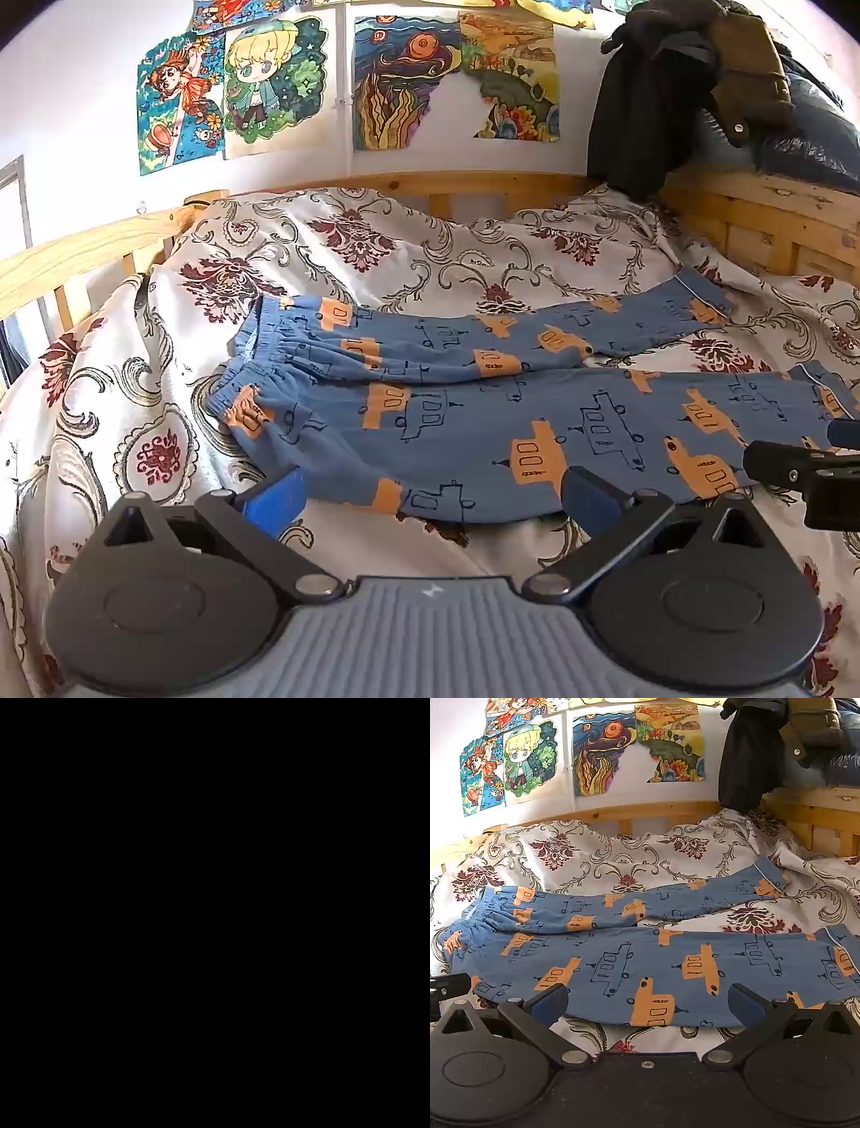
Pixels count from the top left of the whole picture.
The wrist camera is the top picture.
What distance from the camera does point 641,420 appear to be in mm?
307

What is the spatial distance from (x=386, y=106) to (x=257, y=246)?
20.80 inches

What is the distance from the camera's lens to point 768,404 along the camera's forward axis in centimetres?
30.3

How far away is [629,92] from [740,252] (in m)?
0.417

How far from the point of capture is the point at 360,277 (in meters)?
0.575

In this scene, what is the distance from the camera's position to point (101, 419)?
0.201 metres

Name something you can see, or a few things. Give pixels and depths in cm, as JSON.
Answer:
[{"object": "pants", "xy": [483, 408], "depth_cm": 34.3}, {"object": "bed", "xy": [135, 408], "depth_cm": 23.3}]

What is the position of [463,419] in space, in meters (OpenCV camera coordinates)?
(0.024, 0.039, 0.331)

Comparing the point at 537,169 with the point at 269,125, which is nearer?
the point at 269,125

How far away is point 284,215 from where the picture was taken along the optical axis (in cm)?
58.1

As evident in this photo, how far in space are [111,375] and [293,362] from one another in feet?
0.568

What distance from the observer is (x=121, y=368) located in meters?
0.247

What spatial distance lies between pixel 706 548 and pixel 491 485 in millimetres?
201

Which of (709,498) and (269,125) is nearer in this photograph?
(709,498)

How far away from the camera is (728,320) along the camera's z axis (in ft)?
1.527

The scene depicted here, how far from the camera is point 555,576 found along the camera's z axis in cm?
6.1

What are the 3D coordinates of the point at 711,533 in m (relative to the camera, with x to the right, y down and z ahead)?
(0.058, 0.034, 0.063)

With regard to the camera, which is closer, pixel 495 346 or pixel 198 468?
pixel 198 468
